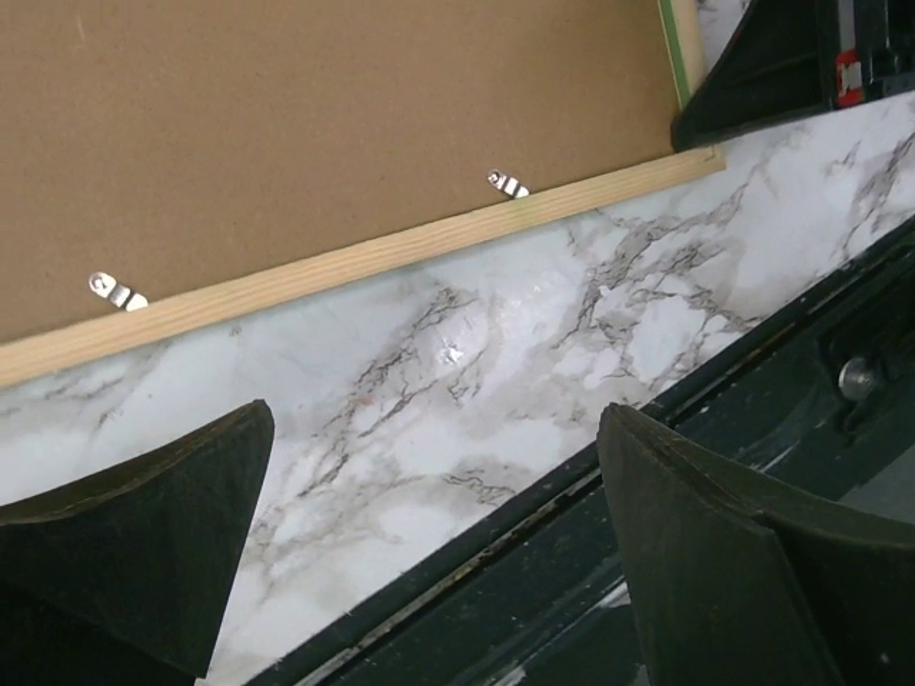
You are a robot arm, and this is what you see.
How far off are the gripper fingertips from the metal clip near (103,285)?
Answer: 16.6 cm
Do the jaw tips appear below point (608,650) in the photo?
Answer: No
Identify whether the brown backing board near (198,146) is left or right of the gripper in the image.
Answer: Left
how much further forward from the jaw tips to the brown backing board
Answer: 13.3 cm
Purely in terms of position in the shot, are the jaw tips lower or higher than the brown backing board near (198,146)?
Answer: Lower
